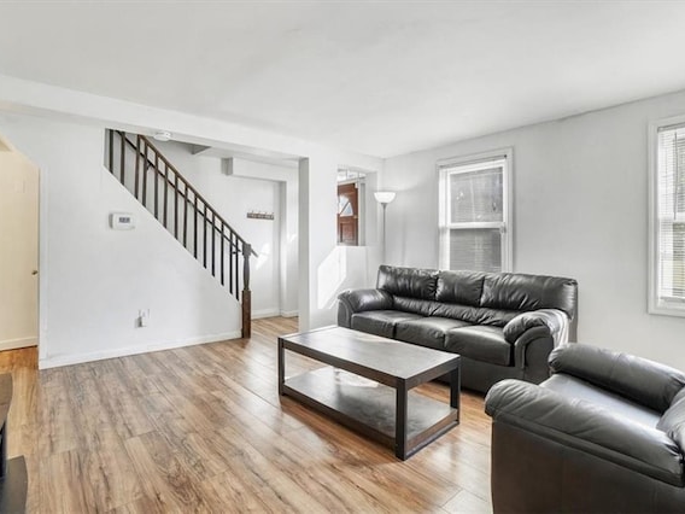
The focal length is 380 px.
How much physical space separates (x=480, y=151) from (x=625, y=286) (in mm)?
1988

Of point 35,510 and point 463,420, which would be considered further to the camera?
point 463,420

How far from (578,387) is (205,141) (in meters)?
3.72

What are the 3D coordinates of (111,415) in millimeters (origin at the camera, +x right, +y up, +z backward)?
(-1618, -1111, -2646)

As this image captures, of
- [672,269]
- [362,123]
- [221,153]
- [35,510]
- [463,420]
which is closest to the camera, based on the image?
[35,510]

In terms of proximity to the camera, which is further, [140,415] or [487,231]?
[487,231]

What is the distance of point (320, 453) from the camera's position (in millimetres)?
2187

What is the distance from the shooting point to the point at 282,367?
3.01 m

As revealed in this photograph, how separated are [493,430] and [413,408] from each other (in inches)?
48.3

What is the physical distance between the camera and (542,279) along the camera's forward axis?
352 cm

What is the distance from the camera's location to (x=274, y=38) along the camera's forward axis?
229cm

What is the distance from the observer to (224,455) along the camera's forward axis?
85.0 inches

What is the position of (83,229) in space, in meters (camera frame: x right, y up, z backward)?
(-2.62, 0.27, -3.82)

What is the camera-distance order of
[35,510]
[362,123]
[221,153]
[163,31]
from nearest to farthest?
[35,510], [163,31], [362,123], [221,153]

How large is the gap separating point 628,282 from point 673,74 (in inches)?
65.1

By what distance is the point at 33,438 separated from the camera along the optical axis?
2312 mm

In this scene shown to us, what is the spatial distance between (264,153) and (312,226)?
3.34ft

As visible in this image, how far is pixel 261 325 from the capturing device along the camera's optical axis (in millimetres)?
5711

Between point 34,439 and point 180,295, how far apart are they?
89.1 inches

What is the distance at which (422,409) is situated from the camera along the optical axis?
2.67 m

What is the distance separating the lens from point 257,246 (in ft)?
20.4

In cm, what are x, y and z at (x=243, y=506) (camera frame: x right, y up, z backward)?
(-46, -115, -174)

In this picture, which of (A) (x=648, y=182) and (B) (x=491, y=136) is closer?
(A) (x=648, y=182)
